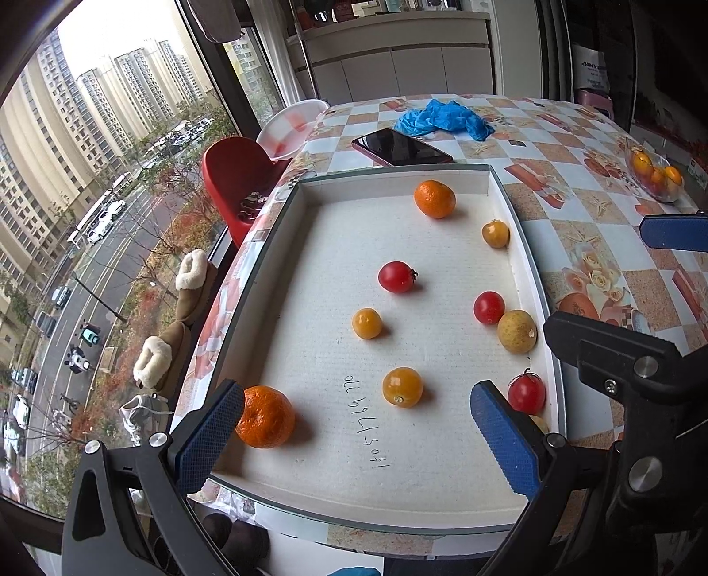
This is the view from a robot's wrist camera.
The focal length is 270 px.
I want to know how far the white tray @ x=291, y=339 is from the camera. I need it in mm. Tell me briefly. About 202 mm from the camera.
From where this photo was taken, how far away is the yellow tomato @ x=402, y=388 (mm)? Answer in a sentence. The camera is 143 mm from the yellow tomato @ x=402, y=388.
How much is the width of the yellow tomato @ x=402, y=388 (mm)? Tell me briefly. Around 23 mm, I'd say.
